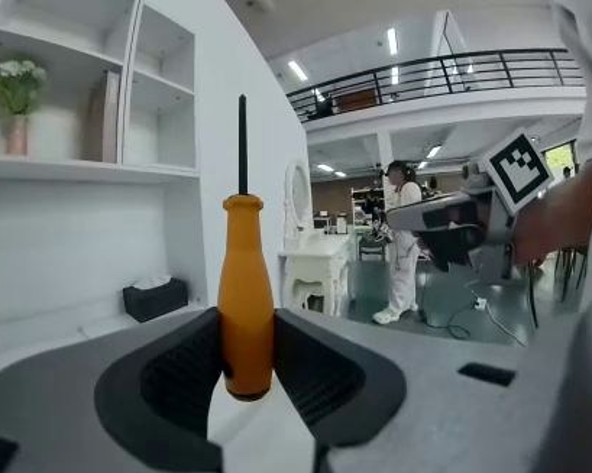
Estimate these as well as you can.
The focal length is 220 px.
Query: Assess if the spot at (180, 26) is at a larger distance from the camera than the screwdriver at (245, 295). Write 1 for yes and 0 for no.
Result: 1
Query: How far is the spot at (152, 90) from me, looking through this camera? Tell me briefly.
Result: Approximately 52.8 centimetres.
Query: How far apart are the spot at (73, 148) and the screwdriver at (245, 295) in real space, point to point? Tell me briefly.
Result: Best guess: 78.5 centimetres.
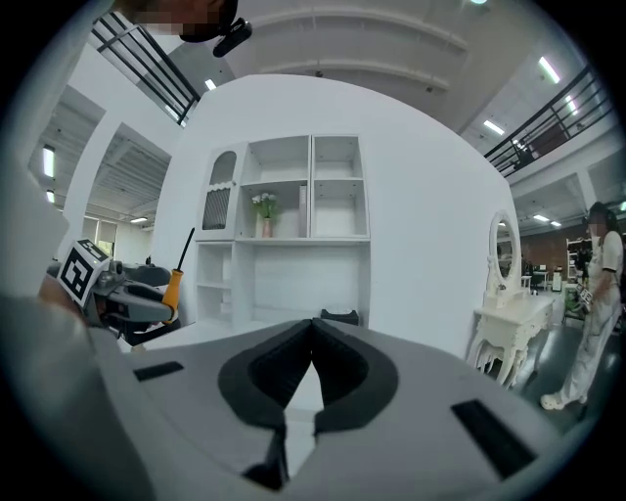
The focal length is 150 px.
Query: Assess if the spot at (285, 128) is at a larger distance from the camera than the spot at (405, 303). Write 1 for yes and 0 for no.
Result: 1
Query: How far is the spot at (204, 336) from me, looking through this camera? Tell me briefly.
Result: Approximately 59.3 centimetres.
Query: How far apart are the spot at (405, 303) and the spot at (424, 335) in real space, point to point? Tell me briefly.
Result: Best guess: 29.4 centimetres.
